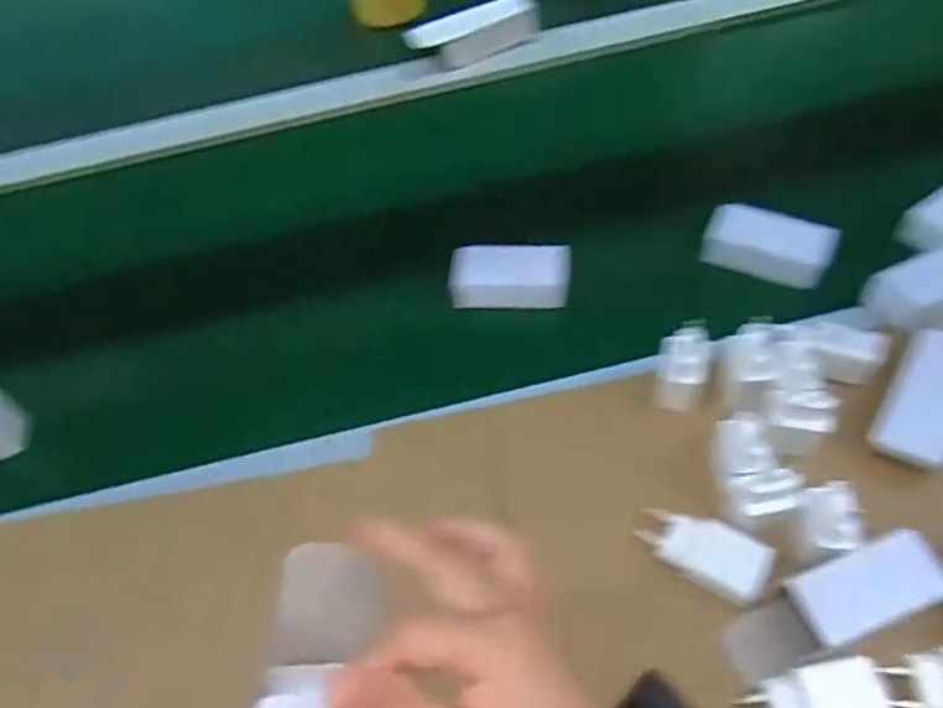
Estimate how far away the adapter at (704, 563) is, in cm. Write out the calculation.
Opposite edges: (646, 511), (769, 577)
Physical span ≈ 9.2 cm
Apparent span = √((769 − 646)² + (577 − 511)²) = 140 px
Focal length ≈ 720 px
Depth = focal length × physical span / apparent span = 720 × 9.2 / 140 = 47.3 cm
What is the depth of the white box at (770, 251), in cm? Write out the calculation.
Opposite edges: (705, 228), (831, 262)
Physical span ≈ 11.2 cm
Apparent span = √((831 − 705)² + (262 − 228)²) = 131 px
Depth = focal length × physical span / apparent span = 720 × 11.2 / 131 = 61.6 cm
